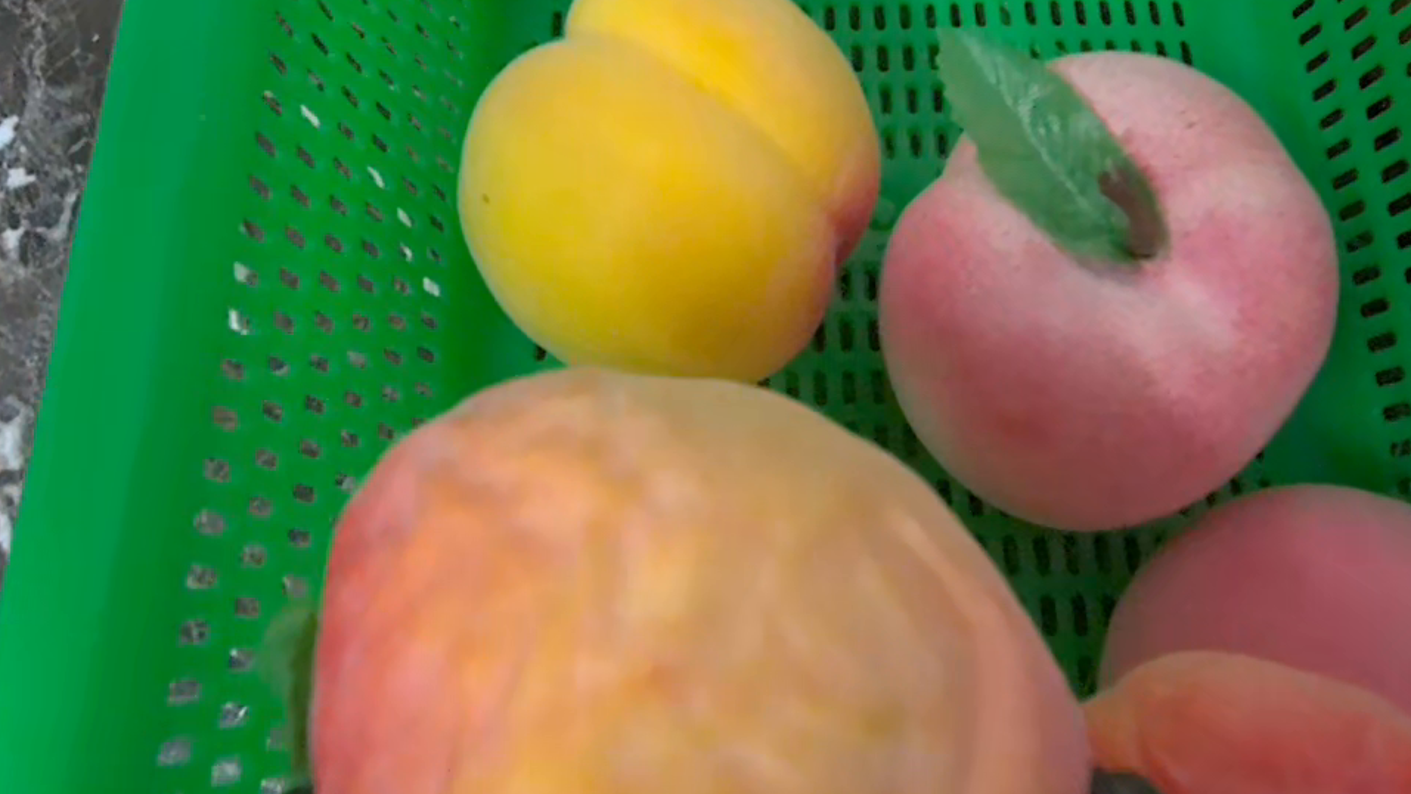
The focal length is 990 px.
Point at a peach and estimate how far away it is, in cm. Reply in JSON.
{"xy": [704, 771], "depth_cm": 6.7}
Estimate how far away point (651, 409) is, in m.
0.083
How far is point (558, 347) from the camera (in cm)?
18.1
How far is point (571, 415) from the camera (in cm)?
8.2
